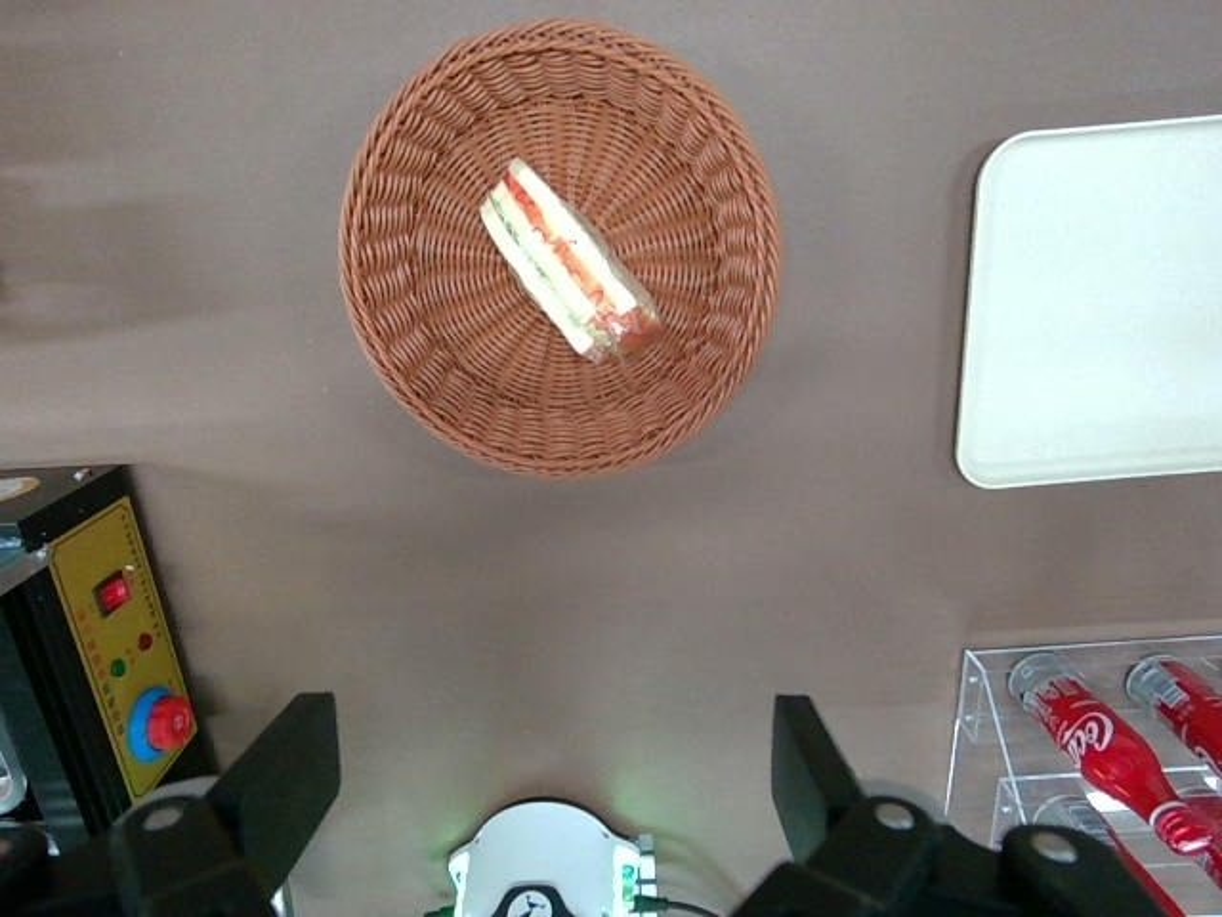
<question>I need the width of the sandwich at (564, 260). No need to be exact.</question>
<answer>Approximately 5 cm</answer>
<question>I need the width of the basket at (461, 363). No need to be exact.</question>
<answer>Approximately 29 cm</answer>
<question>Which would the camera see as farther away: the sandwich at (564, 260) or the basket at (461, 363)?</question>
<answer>The basket</answer>
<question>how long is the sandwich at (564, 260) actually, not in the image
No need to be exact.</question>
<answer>Approximately 15 cm</answer>
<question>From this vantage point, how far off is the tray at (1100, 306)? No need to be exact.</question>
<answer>Approximately 56 cm</answer>
